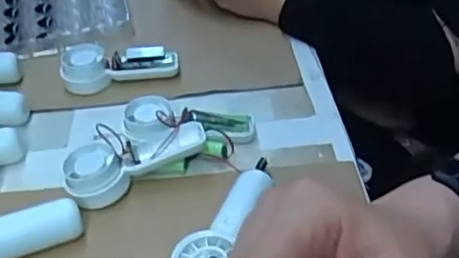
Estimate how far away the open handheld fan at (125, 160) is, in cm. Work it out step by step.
Edge pixels: (72, 198), (198, 122)
True size ≈ 11.5 cm
Size in pixels = √((198 − 72)² + (198 − 122)²) = 147 px
Focal length ≈ 560 px
Distance = focal length × true size ÷ size in pixels = 560 × 11.5 ÷ 147 = 43.8 cm
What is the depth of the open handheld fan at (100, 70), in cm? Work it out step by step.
Edge pixels: (59, 69), (179, 69)
True size ≈ 11.5 cm
Size in pixels = 179 − 59 = 120 px
Distance = focal length × true size ÷ size in pixels = 560 × 11.5 ÷ 120 = 53.7 cm
